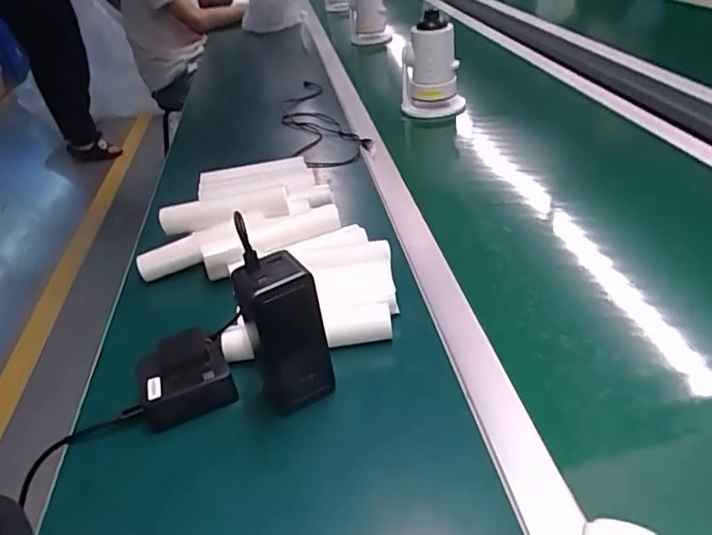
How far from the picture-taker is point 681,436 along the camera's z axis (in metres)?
0.418

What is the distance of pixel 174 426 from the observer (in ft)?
1.632

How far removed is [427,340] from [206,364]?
20.6 cm

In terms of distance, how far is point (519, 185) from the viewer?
2085mm

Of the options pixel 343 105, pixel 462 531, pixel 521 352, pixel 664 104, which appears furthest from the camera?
pixel 664 104

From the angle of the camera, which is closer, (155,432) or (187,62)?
(155,432)

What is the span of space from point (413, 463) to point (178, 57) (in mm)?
2020

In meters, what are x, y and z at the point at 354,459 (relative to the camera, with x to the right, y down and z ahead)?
(-0.002, 0.175, 0.516)

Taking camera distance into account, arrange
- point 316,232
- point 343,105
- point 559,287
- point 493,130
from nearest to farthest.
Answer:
point 559,287, point 316,232, point 343,105, point 493,130

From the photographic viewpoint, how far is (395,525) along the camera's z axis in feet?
1.614

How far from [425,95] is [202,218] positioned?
1.788 feet

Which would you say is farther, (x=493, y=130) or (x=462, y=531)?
(x=493, y=130)

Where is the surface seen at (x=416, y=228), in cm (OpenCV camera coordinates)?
(8.2, -5.3, 76.5)

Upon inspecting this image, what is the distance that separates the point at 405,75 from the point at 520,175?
42.02 inches

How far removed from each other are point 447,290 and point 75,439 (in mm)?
381

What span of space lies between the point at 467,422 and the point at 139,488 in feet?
0.965

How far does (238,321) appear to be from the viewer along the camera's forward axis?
55.2cm

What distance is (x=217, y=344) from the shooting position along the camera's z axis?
53.0cm

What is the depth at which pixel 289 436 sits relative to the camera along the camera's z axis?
1.715 feet

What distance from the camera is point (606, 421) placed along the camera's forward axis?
0.452 meters

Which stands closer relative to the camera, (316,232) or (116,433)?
(116,433)

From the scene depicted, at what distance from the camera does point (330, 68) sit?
1.297 meters

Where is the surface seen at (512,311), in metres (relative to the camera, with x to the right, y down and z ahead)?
(0.160, 0.044, 0.576)
